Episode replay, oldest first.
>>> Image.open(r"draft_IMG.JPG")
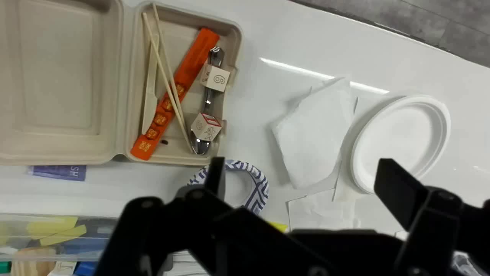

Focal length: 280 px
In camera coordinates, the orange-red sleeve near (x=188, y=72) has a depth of 408 millimetres.
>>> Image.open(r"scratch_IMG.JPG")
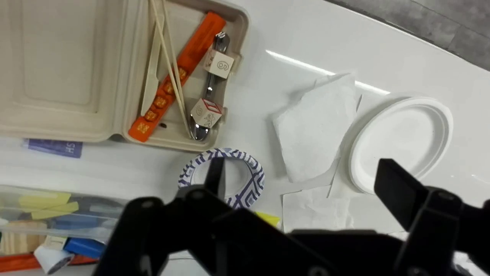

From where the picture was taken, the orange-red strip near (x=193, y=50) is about 397 millimetres away.
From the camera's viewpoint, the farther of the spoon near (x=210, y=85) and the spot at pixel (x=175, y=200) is the spoon near (x=210, y=85).
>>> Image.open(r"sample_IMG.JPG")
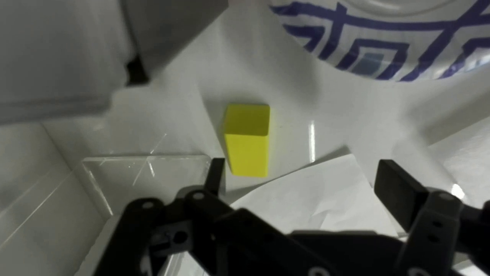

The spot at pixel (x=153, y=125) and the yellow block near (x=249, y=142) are 78 millimetres apart.
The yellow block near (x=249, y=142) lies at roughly 190 millimetres from the camera.
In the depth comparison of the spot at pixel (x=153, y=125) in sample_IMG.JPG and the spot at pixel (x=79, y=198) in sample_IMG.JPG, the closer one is the spot at pixel (x=153, y=125) in sample_IMG.JPG.
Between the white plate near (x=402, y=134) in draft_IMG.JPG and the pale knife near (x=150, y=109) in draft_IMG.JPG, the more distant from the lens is the white plate.
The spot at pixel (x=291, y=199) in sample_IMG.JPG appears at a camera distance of 238 millimetres.
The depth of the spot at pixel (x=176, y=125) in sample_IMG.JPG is 212 millimetres.
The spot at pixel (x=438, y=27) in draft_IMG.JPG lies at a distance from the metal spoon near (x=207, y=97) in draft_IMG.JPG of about 1382 millimetres.
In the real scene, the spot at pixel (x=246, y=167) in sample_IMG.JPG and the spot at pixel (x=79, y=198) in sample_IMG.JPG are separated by 160 millimetres, point to point.
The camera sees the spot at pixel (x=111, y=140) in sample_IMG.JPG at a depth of 228 millimetres.
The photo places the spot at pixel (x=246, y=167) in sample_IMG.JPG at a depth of 217 millimetres.
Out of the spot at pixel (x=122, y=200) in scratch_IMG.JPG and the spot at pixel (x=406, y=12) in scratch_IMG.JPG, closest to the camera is the spot at pixel (x=122, y=200) in scratch_IMG.JPG.
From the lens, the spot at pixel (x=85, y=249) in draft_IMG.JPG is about 484 millimetres away.
